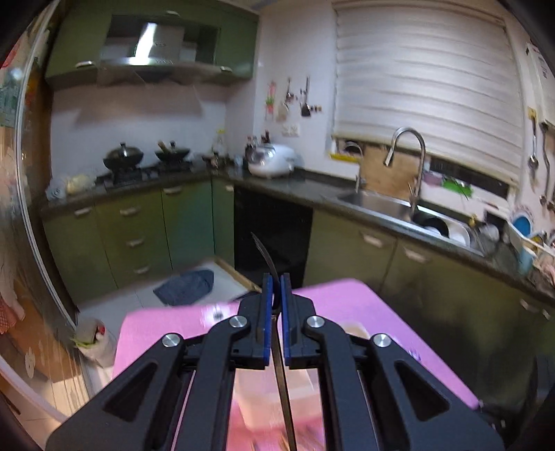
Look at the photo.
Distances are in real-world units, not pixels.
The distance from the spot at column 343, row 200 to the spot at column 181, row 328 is 93.7 cm.
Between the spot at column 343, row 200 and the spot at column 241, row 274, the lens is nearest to the spot at column 343, row 200.
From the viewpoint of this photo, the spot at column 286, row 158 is 137.5 cm away.
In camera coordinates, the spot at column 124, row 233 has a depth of 113.5 cm.
